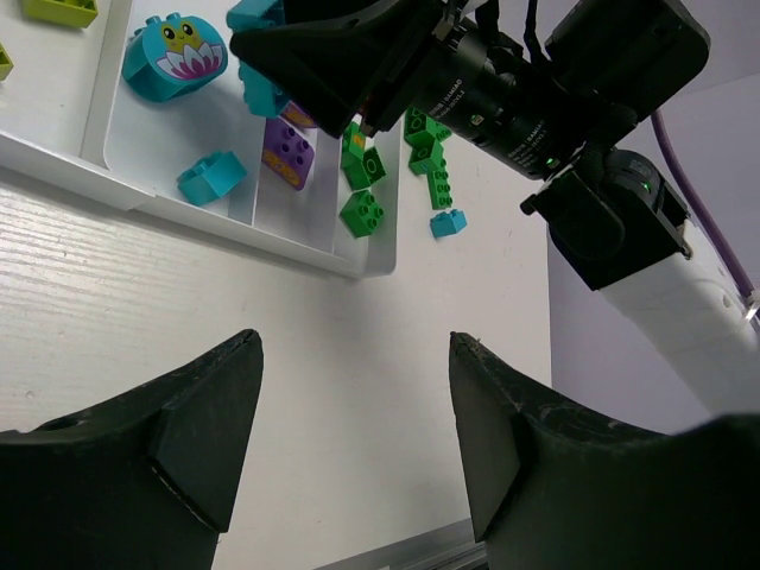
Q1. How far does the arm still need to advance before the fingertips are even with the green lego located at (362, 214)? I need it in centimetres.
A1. 24.6

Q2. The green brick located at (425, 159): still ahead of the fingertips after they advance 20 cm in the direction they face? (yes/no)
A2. yes

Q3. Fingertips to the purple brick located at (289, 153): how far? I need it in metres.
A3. 0.263

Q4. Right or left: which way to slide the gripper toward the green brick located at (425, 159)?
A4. right

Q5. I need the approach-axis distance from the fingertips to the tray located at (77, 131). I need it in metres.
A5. 0.162

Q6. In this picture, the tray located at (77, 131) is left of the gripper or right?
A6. left

